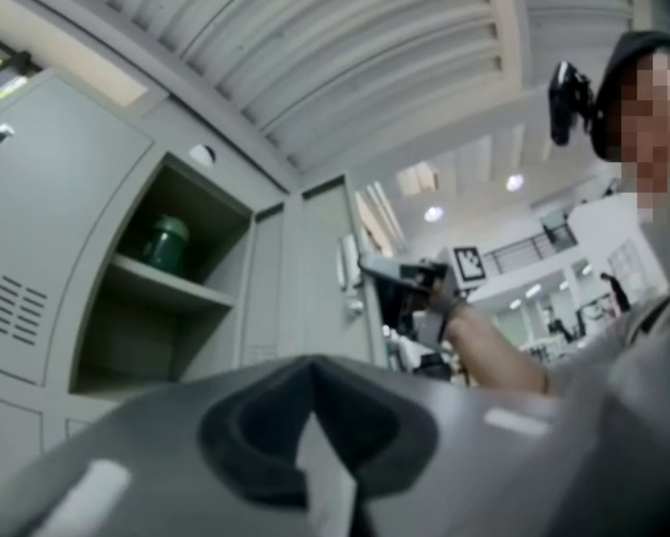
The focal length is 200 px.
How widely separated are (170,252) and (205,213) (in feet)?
0.47

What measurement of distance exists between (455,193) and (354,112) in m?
5.42

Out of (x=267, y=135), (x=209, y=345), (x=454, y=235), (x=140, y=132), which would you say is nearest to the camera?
(x=140, y=132)

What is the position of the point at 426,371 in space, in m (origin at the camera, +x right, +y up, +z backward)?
(1.173, -1.291, -2.317)

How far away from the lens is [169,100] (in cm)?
68.3

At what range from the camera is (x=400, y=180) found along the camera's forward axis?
489.1 centimetres

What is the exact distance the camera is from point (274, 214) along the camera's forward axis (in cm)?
46.1

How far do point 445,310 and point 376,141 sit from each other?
1440 millimetres

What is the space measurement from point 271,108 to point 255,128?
0.18 metres

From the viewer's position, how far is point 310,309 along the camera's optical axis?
34.1 cm

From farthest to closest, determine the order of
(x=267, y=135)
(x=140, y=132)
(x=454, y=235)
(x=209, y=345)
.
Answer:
(x=454, y=235) > (x=267, y=135) > (x=209, y=345) > (x=140, y=132)

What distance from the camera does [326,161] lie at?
1511 mm

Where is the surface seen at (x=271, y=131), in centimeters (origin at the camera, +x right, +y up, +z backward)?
(-44.7, 101.5, -122.9)

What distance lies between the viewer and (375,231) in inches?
225.10

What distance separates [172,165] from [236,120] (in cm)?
107.7

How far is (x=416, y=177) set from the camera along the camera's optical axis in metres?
4.84

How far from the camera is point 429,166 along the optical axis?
4473 millimetres

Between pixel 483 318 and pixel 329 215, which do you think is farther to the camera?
pixel 329 215

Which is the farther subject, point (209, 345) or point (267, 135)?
point (267, 135)

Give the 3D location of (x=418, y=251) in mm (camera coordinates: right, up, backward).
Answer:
(2895, 569, -6731)

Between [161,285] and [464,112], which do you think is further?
[464,112]

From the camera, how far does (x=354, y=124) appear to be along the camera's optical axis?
1273mm

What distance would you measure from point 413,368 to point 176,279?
2.76 metres
